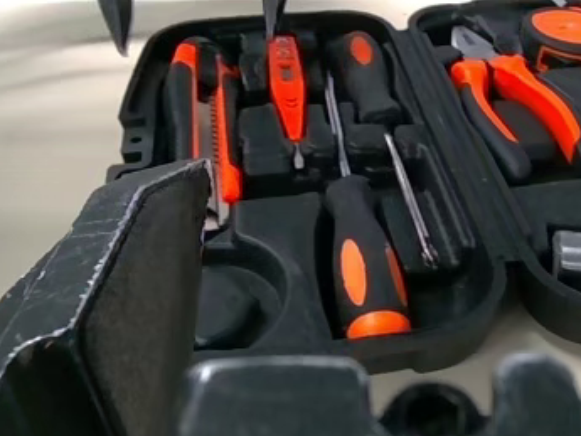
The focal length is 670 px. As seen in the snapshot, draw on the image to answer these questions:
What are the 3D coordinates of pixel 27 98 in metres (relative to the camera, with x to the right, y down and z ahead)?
(-0.148, -0.069, 0.393)

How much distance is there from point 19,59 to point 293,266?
269 mm

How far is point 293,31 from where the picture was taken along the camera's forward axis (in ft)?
1.264

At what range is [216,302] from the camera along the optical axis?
253mm

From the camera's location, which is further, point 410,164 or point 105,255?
point 410,164

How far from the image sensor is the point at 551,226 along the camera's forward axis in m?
0.260

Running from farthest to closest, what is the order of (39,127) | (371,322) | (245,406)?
(39,127)
(371,322)
(245,406)

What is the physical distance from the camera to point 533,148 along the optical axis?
0.976 ft

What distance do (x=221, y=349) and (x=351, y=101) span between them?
154 mm

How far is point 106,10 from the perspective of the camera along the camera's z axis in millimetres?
351

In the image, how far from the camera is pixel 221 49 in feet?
1.250

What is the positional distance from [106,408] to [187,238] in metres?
0.031

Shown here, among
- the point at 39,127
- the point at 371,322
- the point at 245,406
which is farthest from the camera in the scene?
the point at 39,127

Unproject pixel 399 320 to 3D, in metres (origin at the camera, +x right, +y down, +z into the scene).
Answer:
(0.038, 0.036, 0.233)

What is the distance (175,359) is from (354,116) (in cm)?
26.4

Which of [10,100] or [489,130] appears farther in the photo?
[10,100]

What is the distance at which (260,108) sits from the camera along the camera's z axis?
33.0cm

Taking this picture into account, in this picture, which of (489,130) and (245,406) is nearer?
(245,406)

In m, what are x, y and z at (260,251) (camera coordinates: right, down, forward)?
(-0.011, 0.013, 0.263)

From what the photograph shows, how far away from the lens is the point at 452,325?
0.742 feet

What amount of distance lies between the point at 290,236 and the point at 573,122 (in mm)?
146

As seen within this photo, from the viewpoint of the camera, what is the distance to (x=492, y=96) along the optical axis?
34.7cm

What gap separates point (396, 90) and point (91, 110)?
17.0 cm
